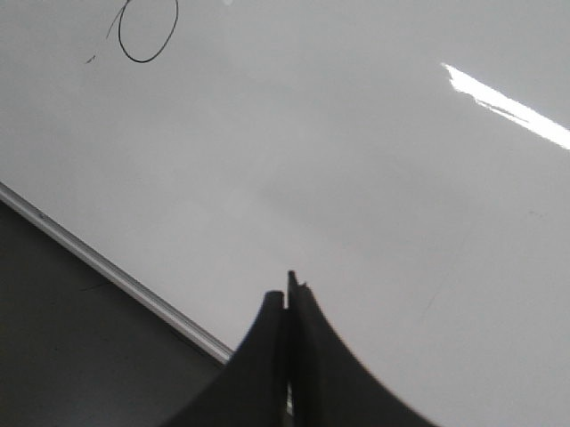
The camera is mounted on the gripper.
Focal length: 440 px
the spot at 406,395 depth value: 14.2 inches.
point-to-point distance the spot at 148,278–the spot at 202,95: 7.3 inches.
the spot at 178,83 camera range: 14.7 inches.
